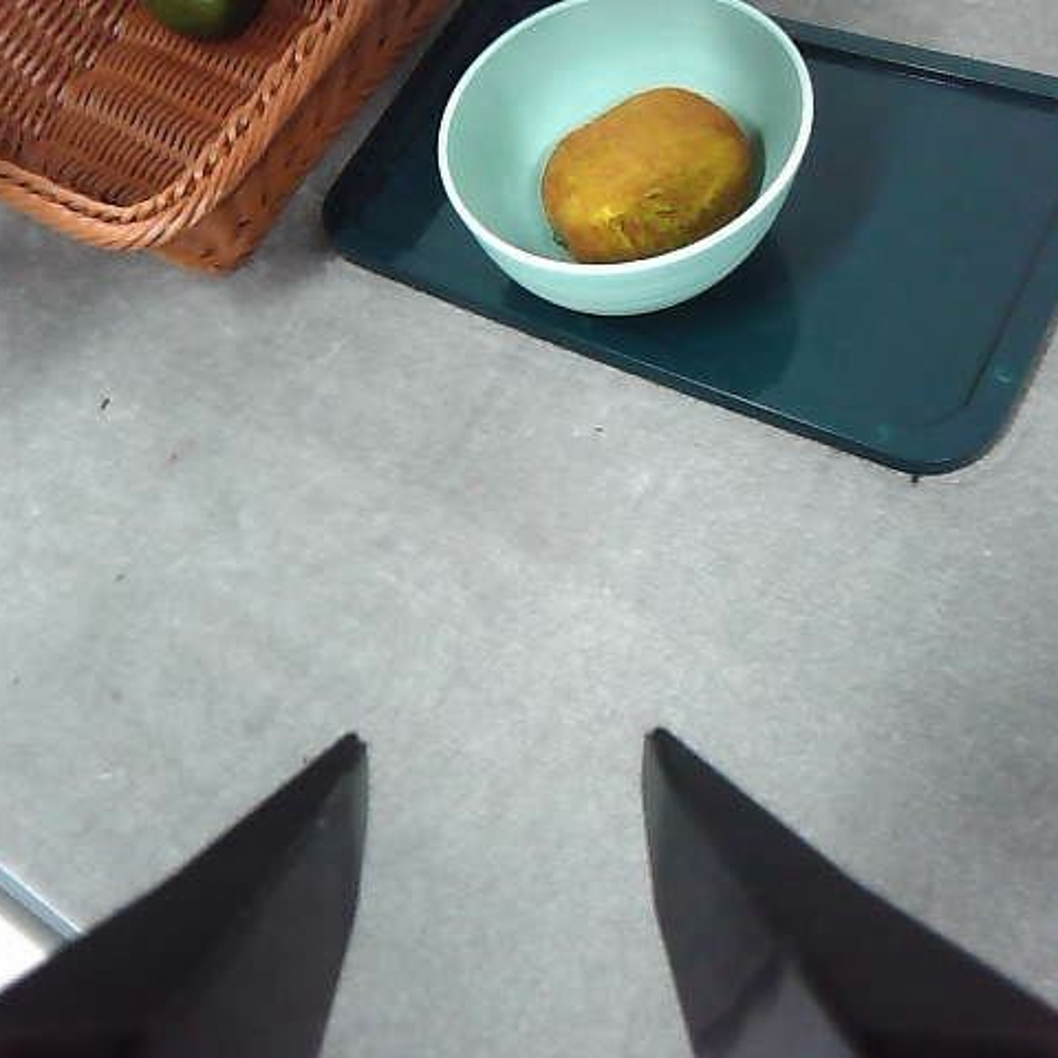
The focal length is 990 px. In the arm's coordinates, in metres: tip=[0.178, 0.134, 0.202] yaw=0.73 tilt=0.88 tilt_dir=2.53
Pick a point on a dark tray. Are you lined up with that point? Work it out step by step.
Dark tray: at (946, 265)
Spot straight below the gripper: (664, 920)
Gap right in the image ≈ 0.110 m
Gap up in the image ≈ 0.206 m
Image right, in the arm's axes = (cos(yaw), sin(yaw)) = (cos(0.73), sin(0.73)) = (0.745, 0.667)
Image up, in the arm's axes = (-sin(yaw), cos(yaw)) = (-0.667, 0.745)
Move = gap right × image right + gap up × image up = 0.110 × (0.745, 0.667) + 0.206 × (-0.667, 0.745) = (-0.055, 0.227) m
New position = tip + move = (0.178, 0.134) + (-0.055, 0.227) = (0.123, 0.361) m
Length of the move = √((-0.055)² + 0.227²) = 0.234 m
Lined up (within 0.02 m)? 0.234 ≥ 0.02, so no
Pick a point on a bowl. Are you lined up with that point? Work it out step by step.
Bowl: at (494, 150)
Spot straight below the gripper: (664, 920)
Gap right in the image ≈ -0.037 m
Gap up in the image ≈ 0.250 m
Image right, in the arm's axes = (cos(yaw), sin(yaw)) = (cos(0.73), sin(0.73)) = (0.745, 0.667)
Image up, in the arm's axes = (-sin(yaw), cos(yaw)) = (-0.667, 0.745)
Move = gap right × image right + gap up × image up = -0.037 × (0.745, 0.667) + 0.250 × (-0.667, 0.745) = (-0.194, 0.162) m
New position = tip + move = (0.178, 0.134) + (-0.194, 0.162) = (-0.016, 0.296) m
Length of the move = √((-0.194)² + 0.162²) = 0.253 m
Lined up (within 0.02 m)? 0.253 ≥ 0.02, so no
